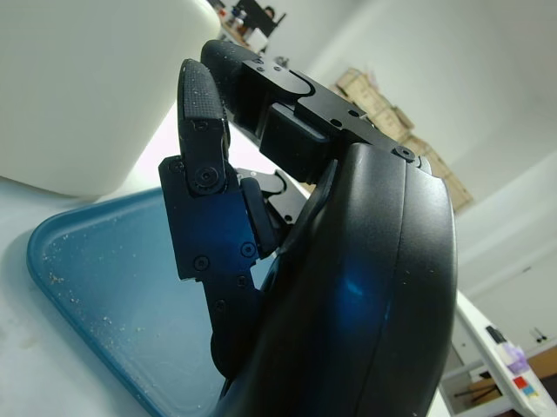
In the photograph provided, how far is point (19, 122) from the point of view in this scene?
0.15m

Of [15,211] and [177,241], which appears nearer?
[177,241]

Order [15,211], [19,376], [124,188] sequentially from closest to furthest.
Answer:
1. [19,376]
2. [15,211]
3. [124,188]

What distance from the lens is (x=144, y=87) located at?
0.550 ft

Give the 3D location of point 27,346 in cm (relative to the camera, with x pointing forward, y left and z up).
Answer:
(13.0, 12.4, -7.3)

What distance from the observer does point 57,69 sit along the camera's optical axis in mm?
141

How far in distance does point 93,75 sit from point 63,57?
0.050 feet

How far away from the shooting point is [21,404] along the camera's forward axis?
114 mm

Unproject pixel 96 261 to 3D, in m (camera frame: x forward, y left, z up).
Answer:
(0.182, 0.120, -0.040)

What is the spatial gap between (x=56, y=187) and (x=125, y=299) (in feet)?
0.33

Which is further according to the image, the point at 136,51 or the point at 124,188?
the point at 124,188

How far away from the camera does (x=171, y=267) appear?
0.22 m

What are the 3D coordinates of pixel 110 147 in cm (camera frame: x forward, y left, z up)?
(19.0, 11.5, 4.2)

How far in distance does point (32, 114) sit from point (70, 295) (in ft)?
0.36

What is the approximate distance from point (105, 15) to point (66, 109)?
2.43 inches

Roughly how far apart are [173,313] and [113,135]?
0.446 feet

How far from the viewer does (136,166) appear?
272mm

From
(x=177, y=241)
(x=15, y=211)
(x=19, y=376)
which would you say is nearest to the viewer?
(x=177, y=241)

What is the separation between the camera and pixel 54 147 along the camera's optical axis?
172 mm

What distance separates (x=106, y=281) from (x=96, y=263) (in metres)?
0.01

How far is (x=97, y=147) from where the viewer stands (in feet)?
0.61

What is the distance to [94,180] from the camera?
20.4 cm
